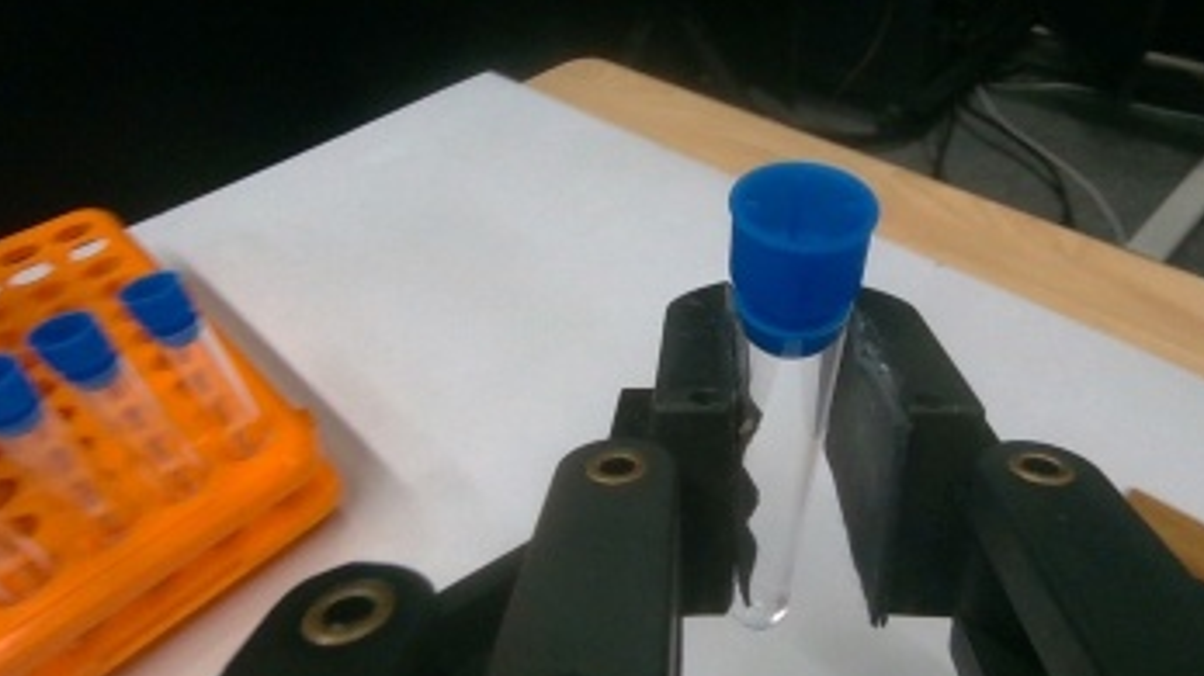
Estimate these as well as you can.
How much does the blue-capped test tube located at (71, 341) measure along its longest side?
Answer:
around 7.0 centimetres
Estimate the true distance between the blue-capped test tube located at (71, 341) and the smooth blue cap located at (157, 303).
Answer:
2.2 centimetres
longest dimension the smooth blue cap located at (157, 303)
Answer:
About 2.1 centimetres.
